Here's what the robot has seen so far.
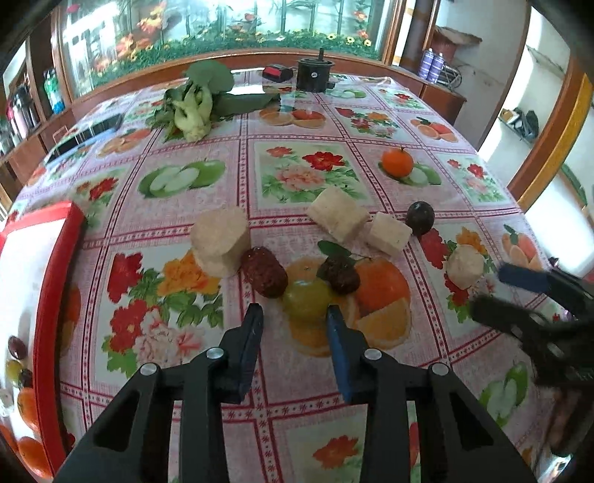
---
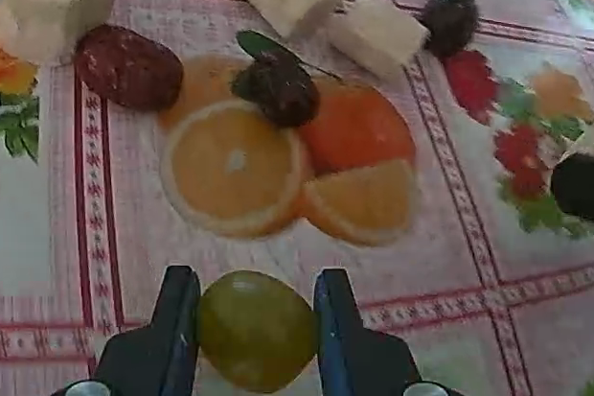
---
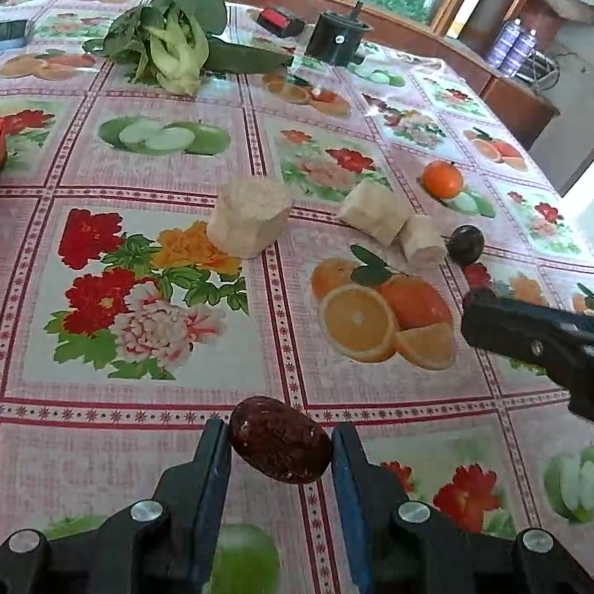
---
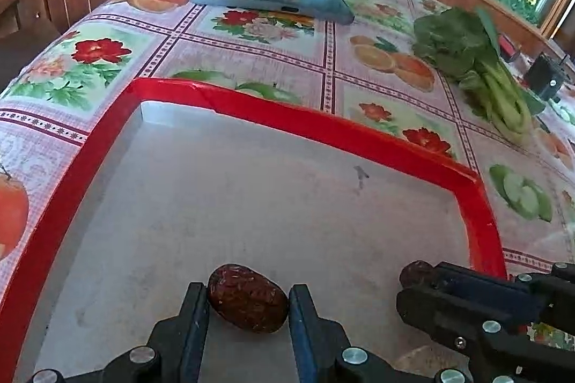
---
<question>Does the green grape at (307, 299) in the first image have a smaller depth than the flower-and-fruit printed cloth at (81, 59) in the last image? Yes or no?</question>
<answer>yes</answer>
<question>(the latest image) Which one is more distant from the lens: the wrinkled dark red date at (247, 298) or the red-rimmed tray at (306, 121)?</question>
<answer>the red-rimmed tray</answer>
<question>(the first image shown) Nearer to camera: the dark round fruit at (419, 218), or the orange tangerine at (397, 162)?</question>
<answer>the dark round fruit</answer>
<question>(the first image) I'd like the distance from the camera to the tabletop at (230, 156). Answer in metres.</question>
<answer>roughly 0.203m</answer>
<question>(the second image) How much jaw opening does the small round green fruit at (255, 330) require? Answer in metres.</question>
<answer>roughly 0.025m</answer>
